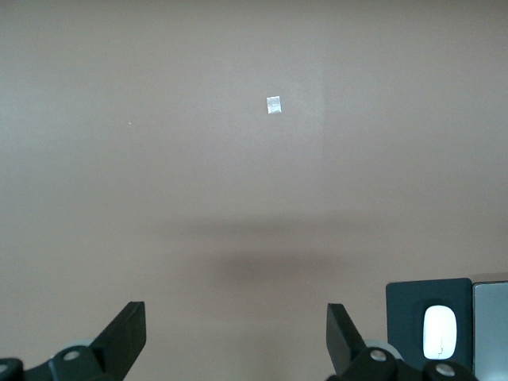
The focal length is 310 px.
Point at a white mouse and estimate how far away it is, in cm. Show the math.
Position in the image: (440, 321)
Endpoints: (423, 332), (456, 332)
Size in the image = 456 − 423 = 33 px
Physical size ≈ 6.0 cm
Depth = focal length × physical size ÷ size in the image = 310 × 6.0 ÷ 33 = 56.4 cm
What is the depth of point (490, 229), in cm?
56.9
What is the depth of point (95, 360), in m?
0.105
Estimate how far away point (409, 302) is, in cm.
59.2
